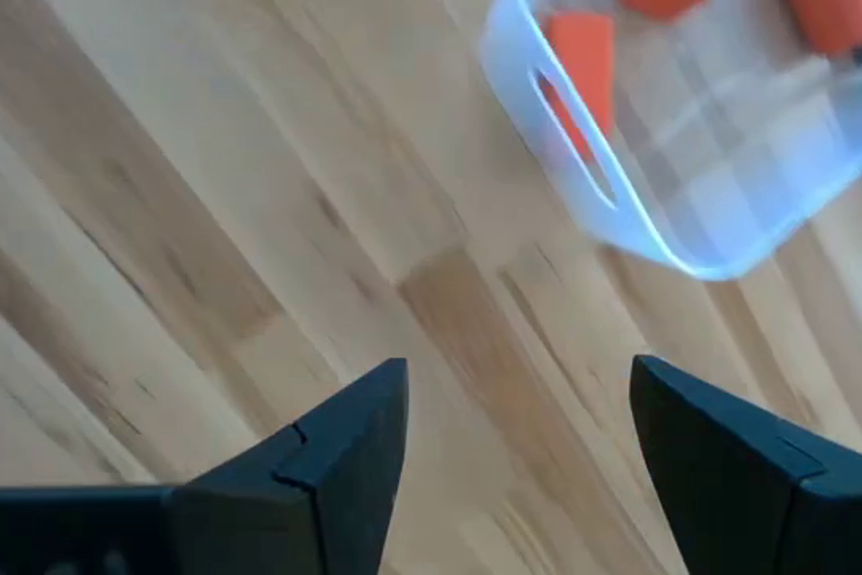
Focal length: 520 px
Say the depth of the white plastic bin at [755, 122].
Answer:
27.8 centimeters
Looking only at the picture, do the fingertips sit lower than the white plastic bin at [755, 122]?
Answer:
yes
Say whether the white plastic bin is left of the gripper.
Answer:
no
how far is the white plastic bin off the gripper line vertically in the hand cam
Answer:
up: 4.2 centimeters
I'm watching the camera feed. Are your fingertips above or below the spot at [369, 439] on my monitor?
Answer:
above
